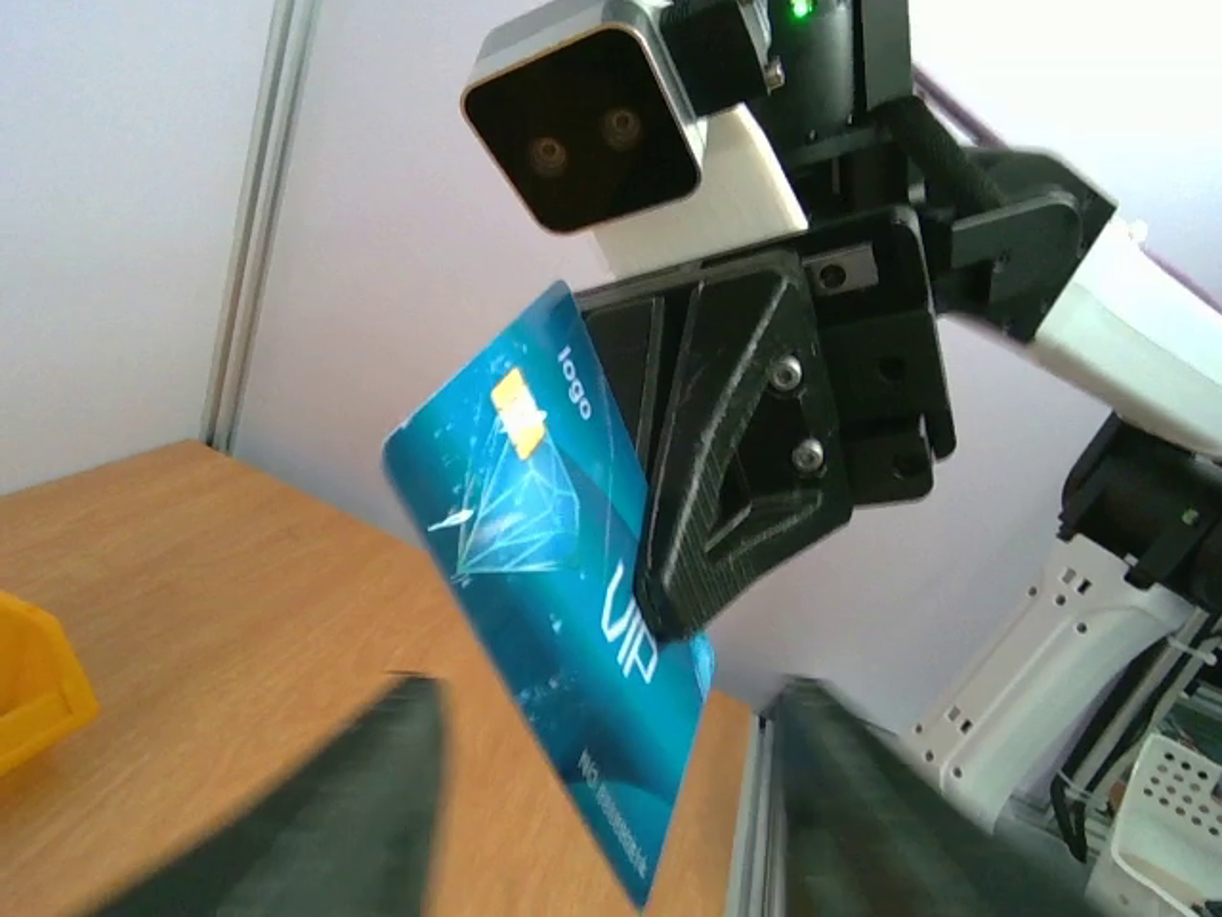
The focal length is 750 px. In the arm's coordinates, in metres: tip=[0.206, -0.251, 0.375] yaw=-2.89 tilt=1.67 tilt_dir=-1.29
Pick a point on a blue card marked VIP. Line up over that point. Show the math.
Blue card marked VIP: at (516, 472)
Going straight down, the gripper lands: below the picture
Error right in the picture ≈ -0.020 m
Error up in the picture ≈ 0.018 m
Picture right, in the arm's axes = (cos(yaw), sin(yaw)) = (cos(-2.89), sin(-2.89)) = (-0.969, -0.249)
Picture up, in the arm's axes = (-sin(yaw), cos(yaw)) = (0.249, -0.969)
Move = error right * picture right + error up * picture up = -0.020 * (-0.969, -0.249) + 0.018 * (0.249, -0.969) = (0.024, -0.012) m
Goal = tip + move = (0.206, -0.251) + (0.024, -0.012) = (0.230, -0.263) m
Length of the move = sqrt(0.024^2 + (-0.012)^2) = 0.027 m
Lined up to begin with (within 0.02 m)? 0.027 >= 0.02, so no
